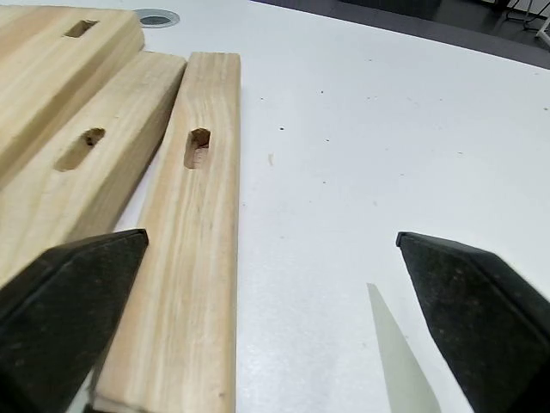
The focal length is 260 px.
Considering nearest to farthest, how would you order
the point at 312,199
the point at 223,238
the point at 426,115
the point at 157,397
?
the point at 157,397 → the point at 223,238 → the point at 312,199 → the point at 426,115

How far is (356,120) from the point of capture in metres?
0.196

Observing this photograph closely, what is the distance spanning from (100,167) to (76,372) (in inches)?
3.17

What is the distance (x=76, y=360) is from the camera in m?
0.063

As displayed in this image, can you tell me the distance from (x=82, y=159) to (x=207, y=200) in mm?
63

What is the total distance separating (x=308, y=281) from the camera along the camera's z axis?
0.112m

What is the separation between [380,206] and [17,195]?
0.162 meters

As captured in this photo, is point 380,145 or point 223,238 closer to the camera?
point 223,238

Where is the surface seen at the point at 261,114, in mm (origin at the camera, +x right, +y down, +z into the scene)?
(-9, -76, 184)

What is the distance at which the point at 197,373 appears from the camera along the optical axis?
0.246ft

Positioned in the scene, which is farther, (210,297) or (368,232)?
(368,232)

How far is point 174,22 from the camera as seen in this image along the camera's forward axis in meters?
0.278

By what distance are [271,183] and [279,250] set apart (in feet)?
0.139

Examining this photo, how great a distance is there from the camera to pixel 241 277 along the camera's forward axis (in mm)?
107

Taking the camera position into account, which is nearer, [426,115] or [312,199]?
[312,199]

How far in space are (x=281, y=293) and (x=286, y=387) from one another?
0.032 meters

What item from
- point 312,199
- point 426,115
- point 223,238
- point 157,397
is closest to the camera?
point 157,397

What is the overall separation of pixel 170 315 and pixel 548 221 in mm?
210

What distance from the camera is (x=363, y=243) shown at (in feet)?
0.419

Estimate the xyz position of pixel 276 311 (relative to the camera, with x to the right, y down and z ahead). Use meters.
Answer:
(0.001, 0.035, 0.102)

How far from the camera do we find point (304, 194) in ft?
0.467

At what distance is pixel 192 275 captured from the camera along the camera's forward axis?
0.093 m

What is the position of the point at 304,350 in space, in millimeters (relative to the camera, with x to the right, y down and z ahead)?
(11, 47, 95)
